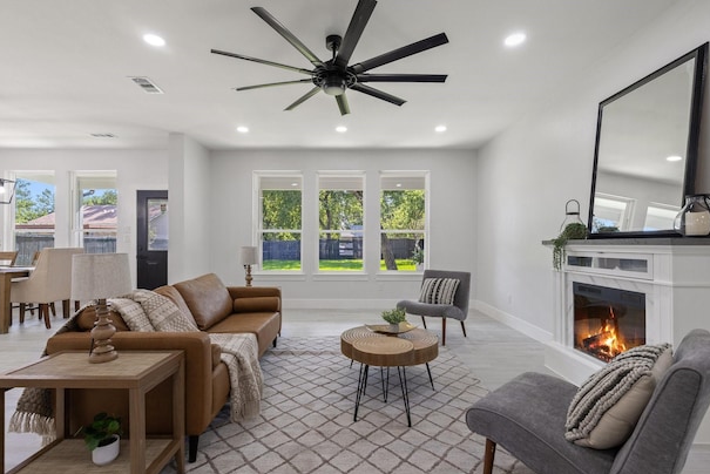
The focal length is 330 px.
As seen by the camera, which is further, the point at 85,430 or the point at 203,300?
the point at 203,300

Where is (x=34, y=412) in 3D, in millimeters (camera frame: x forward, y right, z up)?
(1693, -1635, -897)

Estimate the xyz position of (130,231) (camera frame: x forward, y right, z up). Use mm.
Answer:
(6076, -4081, 92)

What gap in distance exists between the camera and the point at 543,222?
3886 mm

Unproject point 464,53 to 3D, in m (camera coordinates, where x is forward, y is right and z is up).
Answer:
(2.92, 0.96, 1.60)

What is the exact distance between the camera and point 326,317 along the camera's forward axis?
525 centimetres

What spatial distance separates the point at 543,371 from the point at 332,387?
197 cm

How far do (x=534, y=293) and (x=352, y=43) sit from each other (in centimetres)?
354

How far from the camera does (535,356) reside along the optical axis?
3483mm

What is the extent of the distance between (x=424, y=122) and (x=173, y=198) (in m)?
3.84

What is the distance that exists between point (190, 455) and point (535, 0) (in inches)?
141

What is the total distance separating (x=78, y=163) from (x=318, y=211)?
453 cm

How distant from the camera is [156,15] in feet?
8.11

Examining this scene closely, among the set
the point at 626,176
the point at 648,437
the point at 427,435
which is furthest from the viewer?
the point at 626,176

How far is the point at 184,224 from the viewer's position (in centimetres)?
505

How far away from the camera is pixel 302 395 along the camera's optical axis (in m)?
2.63

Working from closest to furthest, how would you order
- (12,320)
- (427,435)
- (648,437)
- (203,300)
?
(648,437), (427,435), (203,300), (12,320)

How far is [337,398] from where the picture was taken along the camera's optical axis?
2.60m

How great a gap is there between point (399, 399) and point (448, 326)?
92.9 inches

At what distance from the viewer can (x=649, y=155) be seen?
8.00 ft

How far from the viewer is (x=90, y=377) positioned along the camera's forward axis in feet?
4.72

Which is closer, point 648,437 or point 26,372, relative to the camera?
point 648,437
